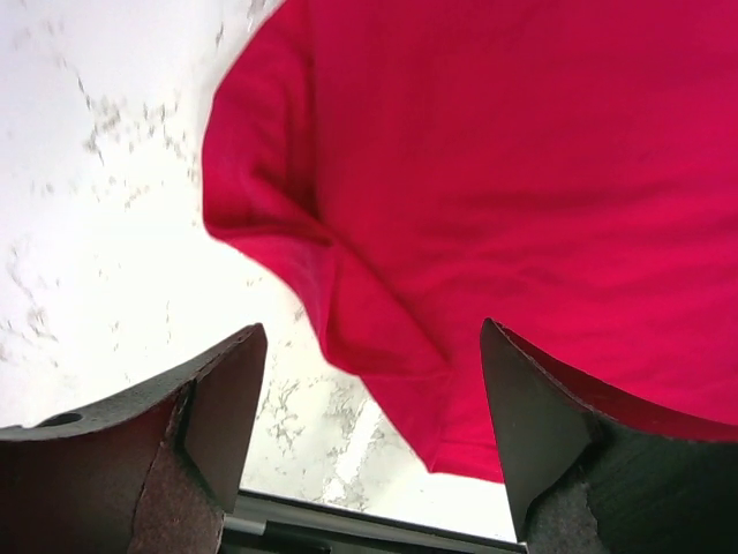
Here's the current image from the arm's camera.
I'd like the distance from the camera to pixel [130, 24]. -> approx. 183 millimeters
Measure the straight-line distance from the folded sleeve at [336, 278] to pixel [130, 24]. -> approx. 137 millimeters
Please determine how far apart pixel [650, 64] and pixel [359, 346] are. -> approx. 189 millimeters
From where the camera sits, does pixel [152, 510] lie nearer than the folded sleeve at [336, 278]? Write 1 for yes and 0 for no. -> 1
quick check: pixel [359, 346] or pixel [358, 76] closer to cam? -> pixel [358, 76]
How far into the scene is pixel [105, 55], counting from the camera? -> approx. 187 millimeters
